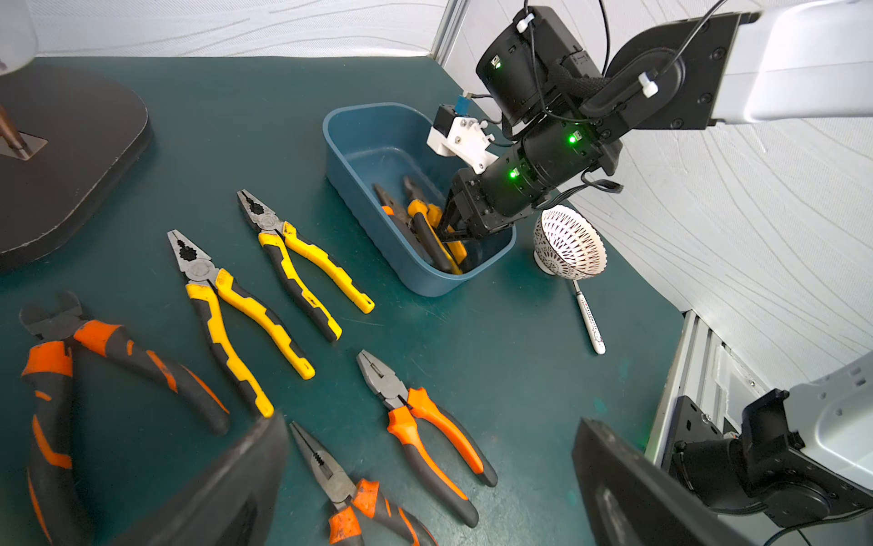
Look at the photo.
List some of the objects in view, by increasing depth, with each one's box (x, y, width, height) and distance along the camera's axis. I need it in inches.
orange and black pliers: [289, 422, 148, 124], 8.4 in
yellow and black pliers: [167, 230, 148, 188], 10.1 in
orange and black pliers: [357, 350, 140, 178], 10.8 in
yellow and black pliers: [237, 190, 137, 152], 11.9 in
blue plastic bin: [323, 103, 193, 194], 17.1 in

